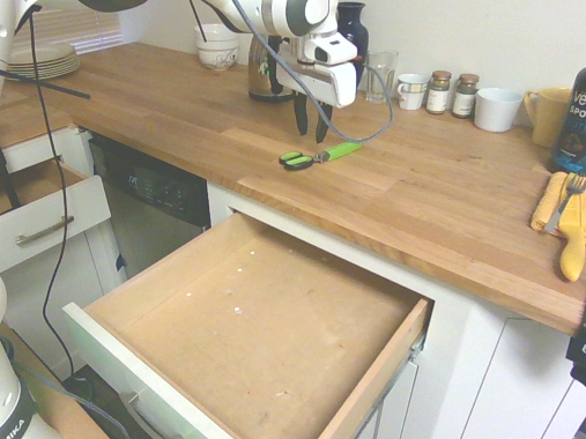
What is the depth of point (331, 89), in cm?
81.9
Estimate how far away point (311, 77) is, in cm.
85.3
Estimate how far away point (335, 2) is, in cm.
78.0
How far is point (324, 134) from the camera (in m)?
0.916
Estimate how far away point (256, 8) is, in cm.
71.9
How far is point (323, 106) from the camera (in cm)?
86.6
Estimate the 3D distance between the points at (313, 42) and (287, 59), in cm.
11.0
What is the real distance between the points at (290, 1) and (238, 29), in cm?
12.3
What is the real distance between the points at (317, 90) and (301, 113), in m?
0.088
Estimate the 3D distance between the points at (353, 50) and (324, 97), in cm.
9.8
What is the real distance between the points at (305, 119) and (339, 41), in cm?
18.4
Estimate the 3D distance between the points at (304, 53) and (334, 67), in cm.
6.5
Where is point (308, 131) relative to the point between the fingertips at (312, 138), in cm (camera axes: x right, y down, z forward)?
-0.9, -1.7, 1.3
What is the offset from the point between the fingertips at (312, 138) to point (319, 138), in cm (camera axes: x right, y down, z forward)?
1.1, 0.5, -3.2
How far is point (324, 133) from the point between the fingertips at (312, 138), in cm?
3.8
